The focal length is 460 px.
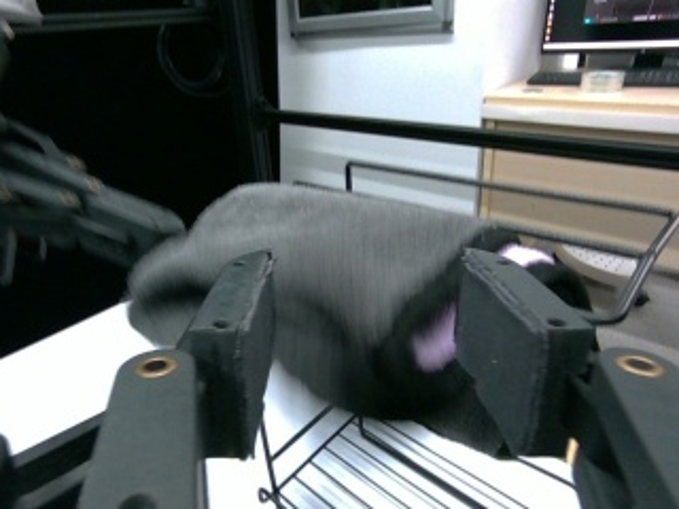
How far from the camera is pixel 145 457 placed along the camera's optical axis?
0.05m

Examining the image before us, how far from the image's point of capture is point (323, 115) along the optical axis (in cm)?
139.8

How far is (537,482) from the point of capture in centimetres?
38.3

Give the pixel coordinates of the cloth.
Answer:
(355, 264)

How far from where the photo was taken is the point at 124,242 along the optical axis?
0.19 metres

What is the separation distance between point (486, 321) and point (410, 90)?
1.49m

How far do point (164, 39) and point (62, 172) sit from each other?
1.43 m

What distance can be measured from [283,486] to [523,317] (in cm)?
37.5

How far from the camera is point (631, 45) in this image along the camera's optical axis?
56.05 inches

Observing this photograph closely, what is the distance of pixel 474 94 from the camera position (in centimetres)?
134.6

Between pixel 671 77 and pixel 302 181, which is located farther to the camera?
pixel 302 181

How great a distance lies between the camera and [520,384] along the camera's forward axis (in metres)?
0.08

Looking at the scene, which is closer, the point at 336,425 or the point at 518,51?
the point at 336,425

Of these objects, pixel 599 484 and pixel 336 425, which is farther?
pixel 336 425

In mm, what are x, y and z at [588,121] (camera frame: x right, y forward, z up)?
(632, 1181, 337)

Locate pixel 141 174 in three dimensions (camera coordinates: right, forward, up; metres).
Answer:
(-0.650, 1.489, 0.261)

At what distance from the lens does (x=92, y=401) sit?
19.36 inches

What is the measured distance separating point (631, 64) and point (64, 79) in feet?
5.57
